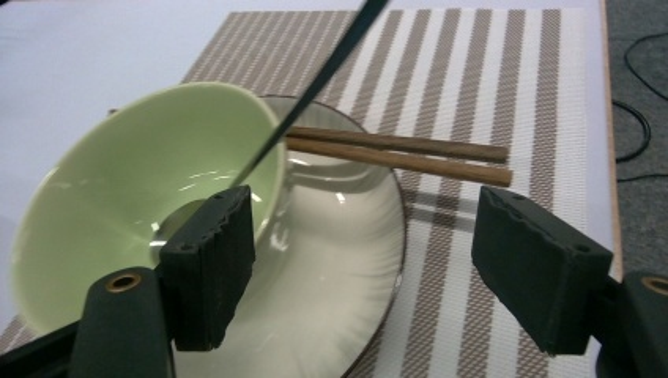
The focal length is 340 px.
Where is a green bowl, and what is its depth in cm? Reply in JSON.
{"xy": [166, 153], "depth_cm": 18.9}
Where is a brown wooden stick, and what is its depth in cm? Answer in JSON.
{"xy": [495, 177], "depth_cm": 14.7}
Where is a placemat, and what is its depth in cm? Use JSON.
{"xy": [467, 74], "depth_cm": 23.1}
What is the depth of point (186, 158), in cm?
19.4
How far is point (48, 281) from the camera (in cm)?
14.1
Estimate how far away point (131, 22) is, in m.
0.379
